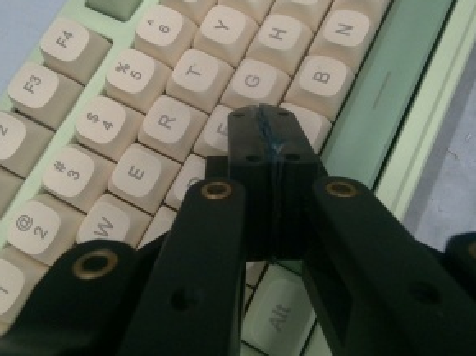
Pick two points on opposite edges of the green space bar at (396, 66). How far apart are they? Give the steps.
Real span ≈ 1.7 cm
Edge pixels: (367, 54), (419, 76)
Span in the image = √((419 - 367)² + (76 - 54)²) = 56 px
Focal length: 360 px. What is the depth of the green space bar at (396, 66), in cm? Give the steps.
Distance = focal length · real span / span in the image = 360 · 1.7 / 56 = 10.9 cm
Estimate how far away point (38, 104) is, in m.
0.115
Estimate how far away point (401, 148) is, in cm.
10.8
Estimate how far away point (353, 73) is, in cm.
11.4
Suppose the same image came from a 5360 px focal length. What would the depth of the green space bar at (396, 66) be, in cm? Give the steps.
Distance = focal length · real span / span in the image = 5360 · 1.7 / 56 = 162.7 cm
